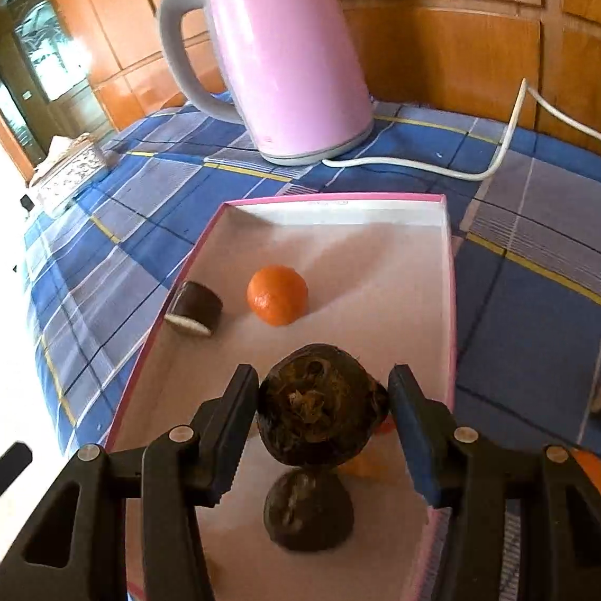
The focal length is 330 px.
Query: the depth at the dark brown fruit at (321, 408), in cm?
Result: about 10.1 cm
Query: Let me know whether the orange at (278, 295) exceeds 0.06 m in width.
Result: no
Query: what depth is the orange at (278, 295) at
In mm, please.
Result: about 187 mm
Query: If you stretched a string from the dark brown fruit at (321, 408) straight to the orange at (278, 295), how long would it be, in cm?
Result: about 9.6 cm
